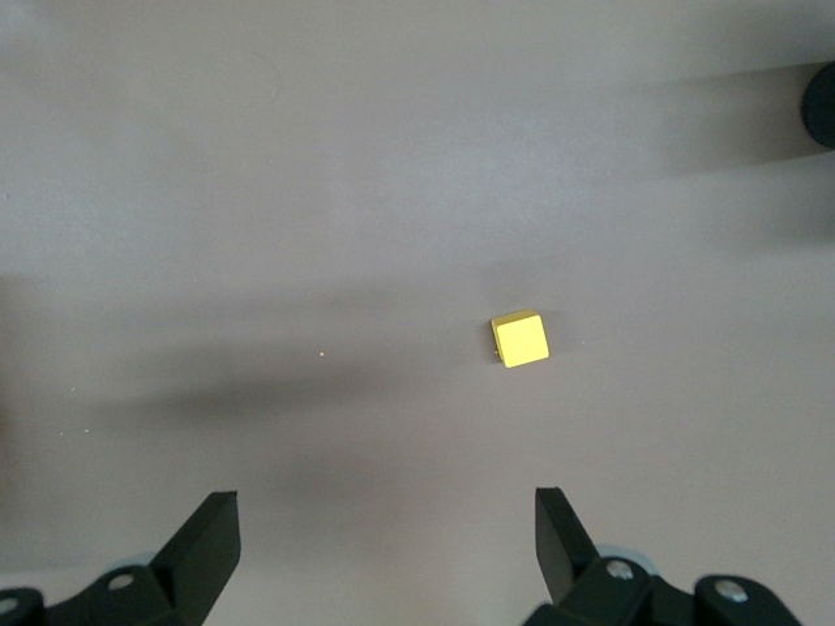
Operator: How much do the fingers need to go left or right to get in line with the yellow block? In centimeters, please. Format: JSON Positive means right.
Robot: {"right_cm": 12.5}
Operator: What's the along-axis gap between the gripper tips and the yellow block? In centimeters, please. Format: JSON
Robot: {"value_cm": 39.0}
